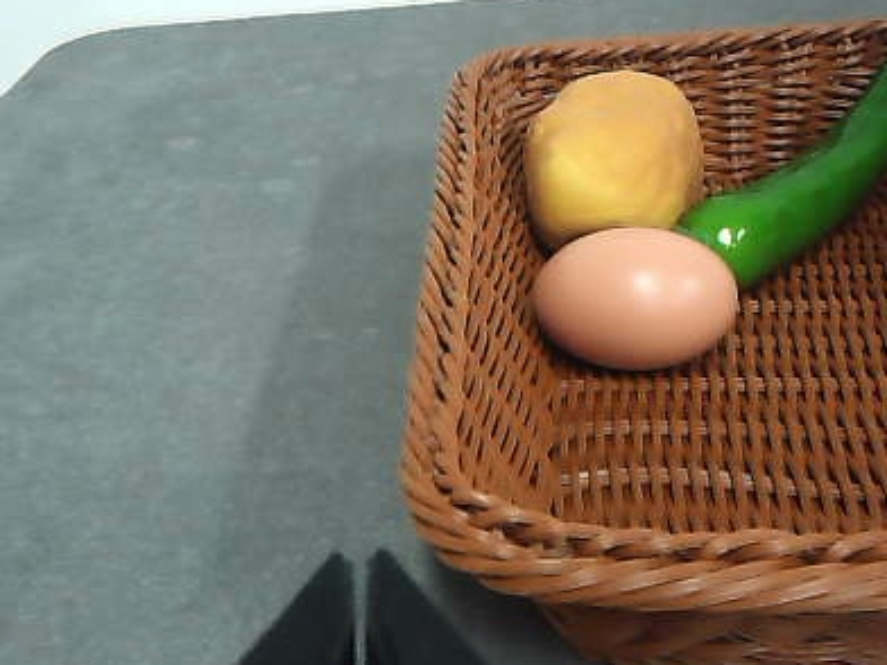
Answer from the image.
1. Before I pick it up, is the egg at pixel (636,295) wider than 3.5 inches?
no
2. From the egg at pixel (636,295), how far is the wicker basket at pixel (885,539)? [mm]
roughly 121 millimetres
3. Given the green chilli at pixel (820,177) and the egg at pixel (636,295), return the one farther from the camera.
the green chilli
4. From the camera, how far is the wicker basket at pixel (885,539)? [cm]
roughly 18.9 centimetres
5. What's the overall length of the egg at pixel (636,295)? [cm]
roughly 5.9 centimetres
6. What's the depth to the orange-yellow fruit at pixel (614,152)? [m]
roughly 0.339 metres
